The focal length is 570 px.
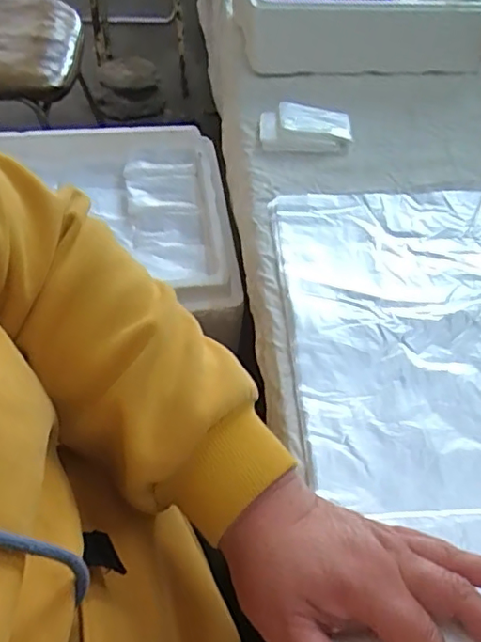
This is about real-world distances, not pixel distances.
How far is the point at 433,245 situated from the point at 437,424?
0.669ft

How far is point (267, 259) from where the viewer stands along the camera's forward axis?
0.534 m

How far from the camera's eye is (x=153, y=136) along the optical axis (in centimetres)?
79.5

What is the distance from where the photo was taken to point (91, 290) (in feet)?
1.115

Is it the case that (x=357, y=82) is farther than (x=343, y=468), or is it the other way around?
(x=357, y=82)

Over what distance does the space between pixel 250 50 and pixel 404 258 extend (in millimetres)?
430

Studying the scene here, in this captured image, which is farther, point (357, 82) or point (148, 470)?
point (357, 82)

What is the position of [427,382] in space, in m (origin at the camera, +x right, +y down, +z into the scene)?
(0.147, 0.048, 0.438)

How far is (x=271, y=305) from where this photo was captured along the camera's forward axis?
1.628 feet

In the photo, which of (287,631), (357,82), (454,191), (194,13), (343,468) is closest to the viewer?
(287,631)

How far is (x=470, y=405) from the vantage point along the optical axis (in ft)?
1.389

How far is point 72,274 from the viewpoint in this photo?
13.38 inches

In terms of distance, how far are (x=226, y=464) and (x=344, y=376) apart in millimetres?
163

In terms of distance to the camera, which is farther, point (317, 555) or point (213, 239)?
point (213, 239)

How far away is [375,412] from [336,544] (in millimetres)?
149

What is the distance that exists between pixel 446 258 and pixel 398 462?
229mm

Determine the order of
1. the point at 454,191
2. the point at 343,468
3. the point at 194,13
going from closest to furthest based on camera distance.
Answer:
the point at 343,468, the point at 454,191, the point at 194,13

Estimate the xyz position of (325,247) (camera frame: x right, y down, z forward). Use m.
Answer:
(0.081, -0.069, 0.547)

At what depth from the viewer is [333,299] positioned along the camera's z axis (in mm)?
495

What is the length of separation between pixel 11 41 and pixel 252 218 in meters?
0.873

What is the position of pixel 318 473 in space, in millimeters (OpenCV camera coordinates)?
(54, 105, 385)

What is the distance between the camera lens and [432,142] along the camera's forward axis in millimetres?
671

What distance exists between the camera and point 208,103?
1793 millimetres
